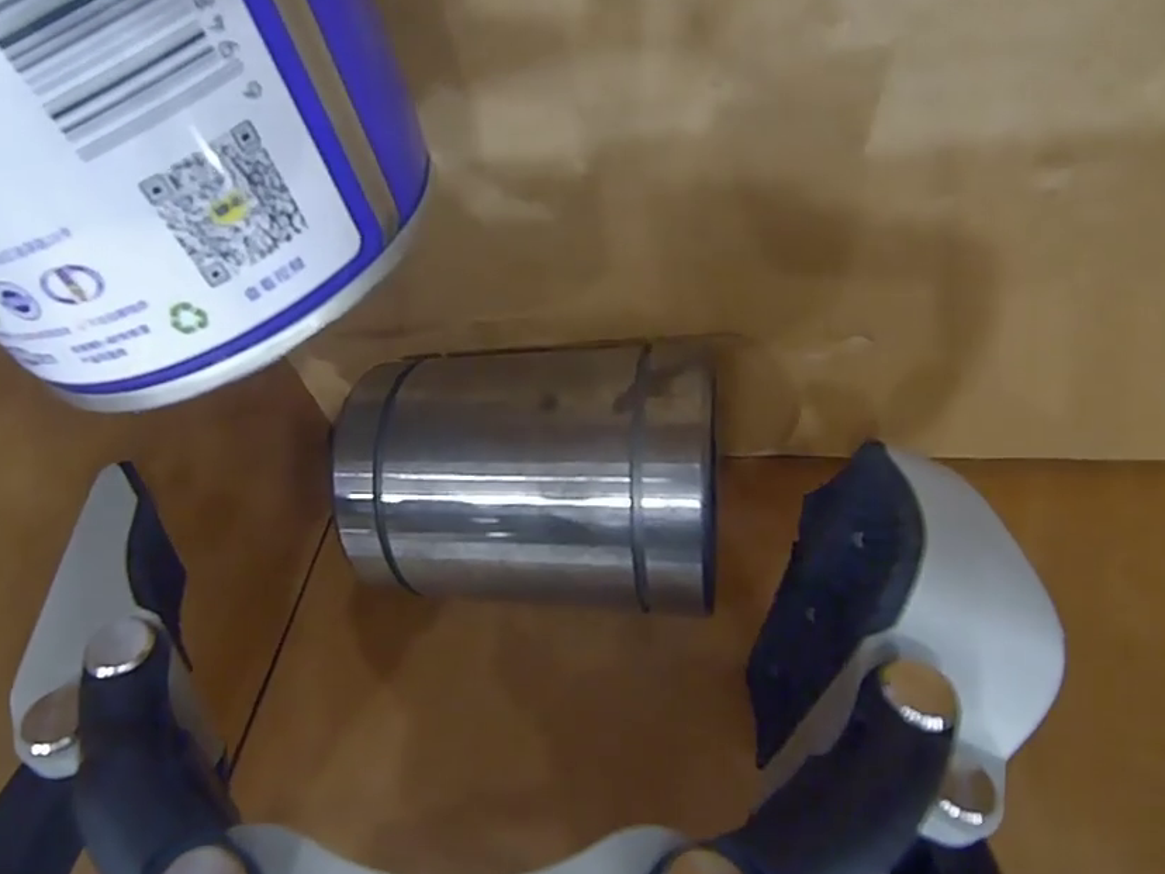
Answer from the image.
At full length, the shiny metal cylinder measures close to 0.075 meters.
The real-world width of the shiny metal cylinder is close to 0.050 meters.
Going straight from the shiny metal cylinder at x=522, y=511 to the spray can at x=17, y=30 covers 0.097 meters.
